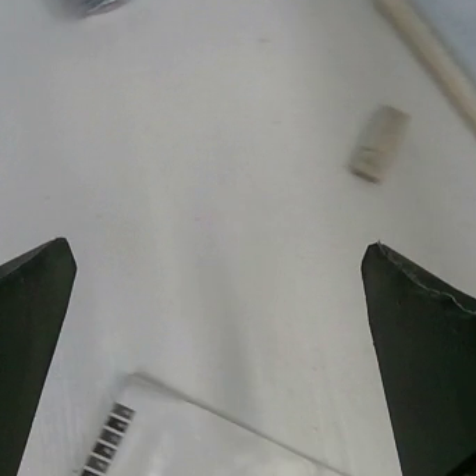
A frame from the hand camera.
(1) Measure how far the grey eraser located at x=380, y=139 is from the gripper's fingertips. I need it in centimetres.
Solution: ~24.4 cm.
